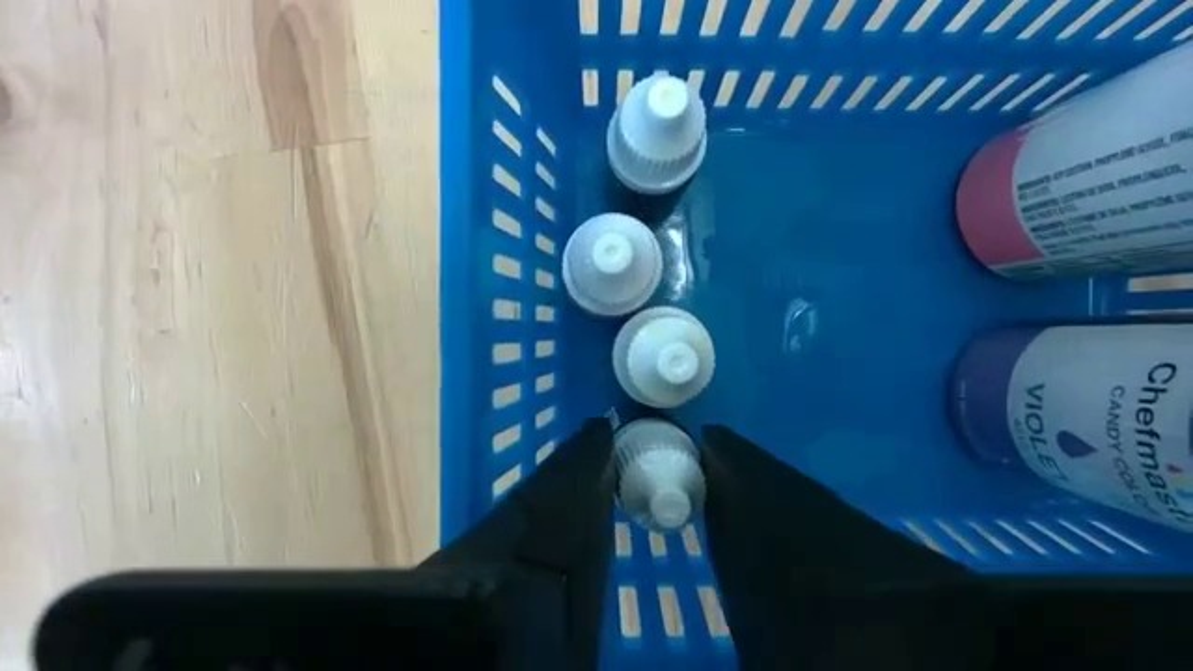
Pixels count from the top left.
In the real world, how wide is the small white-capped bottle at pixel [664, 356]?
16 mm
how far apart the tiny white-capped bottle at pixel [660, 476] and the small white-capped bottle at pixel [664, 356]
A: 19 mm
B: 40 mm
A
